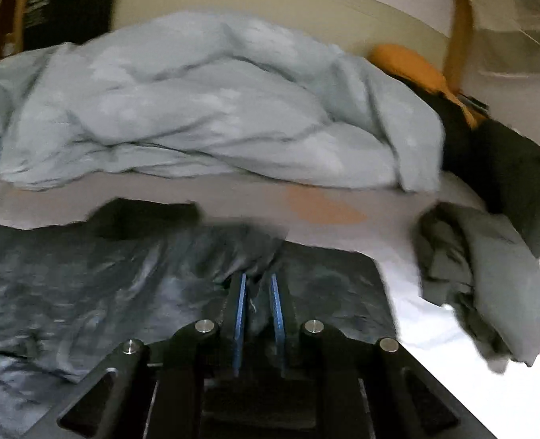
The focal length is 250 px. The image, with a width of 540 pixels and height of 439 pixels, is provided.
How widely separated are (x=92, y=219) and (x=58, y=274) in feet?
0.320

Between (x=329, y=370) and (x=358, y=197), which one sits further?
(x=358, y=197)

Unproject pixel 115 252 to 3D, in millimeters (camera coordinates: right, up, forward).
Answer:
(-151, -33, 203)

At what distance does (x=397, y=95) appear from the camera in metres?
0.513

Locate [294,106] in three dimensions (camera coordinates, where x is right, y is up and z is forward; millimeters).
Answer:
(44, 200, 398)

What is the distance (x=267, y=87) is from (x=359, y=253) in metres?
0.326

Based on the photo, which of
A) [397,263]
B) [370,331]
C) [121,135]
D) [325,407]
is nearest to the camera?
[325,407]

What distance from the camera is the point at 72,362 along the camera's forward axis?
0.366 feet

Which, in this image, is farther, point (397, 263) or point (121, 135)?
point (121, 135)

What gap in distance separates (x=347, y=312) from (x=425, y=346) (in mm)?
138

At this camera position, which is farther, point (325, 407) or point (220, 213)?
point (220, 213)

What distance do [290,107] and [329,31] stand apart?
2.123 ft

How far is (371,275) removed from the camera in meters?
0.221

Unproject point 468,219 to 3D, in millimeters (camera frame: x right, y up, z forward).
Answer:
(287, -2, 266)

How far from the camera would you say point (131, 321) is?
0.147 meters

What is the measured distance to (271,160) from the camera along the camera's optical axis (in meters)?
0.394

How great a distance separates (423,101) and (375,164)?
30.1 centimetres

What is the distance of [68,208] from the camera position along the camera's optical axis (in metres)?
0.299

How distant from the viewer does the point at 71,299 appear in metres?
0.156

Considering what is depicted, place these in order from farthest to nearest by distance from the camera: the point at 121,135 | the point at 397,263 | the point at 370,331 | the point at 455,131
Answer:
1. the point at 455,131
2. the point at 121,135
3. the point at 397,263
4. the point at 370,331

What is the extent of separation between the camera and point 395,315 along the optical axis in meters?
0.248

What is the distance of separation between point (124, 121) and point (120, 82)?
0.412 ft

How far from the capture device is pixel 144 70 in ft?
1.252
